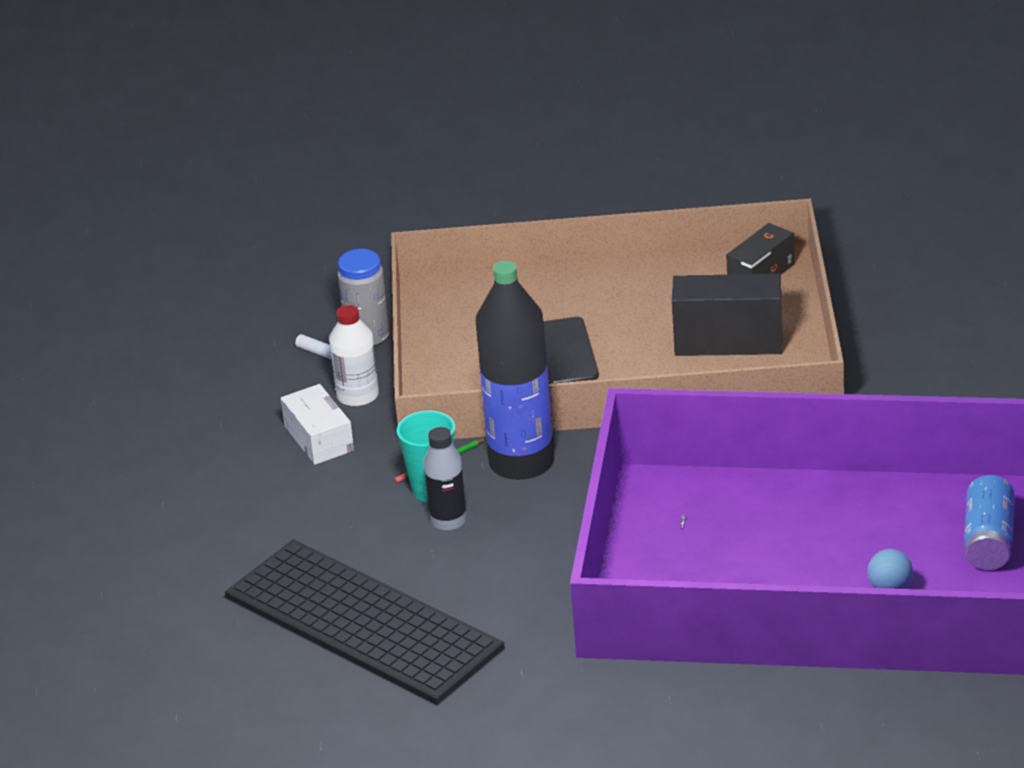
The jar at pixel (989,522) width?
(A) 0.03 meters
(B) 0.06 meters
(C) 0.01 meters
(D) 0.02 meters
B

i need the depth for the phone
(A) 2.35 meters
(B) 4.85 meters
B

At what distance from the camera does the box at pixel (763,252) appear?
(A) 3.03 meters
(B) 13.00 meters
(C) 8.00 meters
(D) 4.93 meters
D

